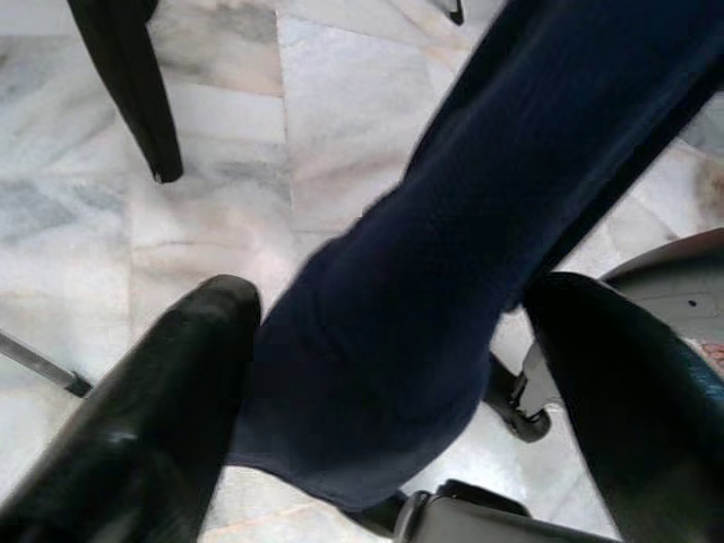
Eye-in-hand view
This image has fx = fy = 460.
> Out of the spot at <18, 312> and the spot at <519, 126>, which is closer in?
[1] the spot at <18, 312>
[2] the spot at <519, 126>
2
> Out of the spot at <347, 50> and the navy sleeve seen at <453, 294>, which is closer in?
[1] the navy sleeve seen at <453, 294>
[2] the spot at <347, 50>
1
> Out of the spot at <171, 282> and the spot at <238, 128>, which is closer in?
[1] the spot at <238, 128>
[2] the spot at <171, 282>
2
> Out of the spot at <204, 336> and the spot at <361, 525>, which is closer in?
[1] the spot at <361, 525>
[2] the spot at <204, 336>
2
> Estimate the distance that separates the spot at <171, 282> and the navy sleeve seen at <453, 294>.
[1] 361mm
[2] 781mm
2
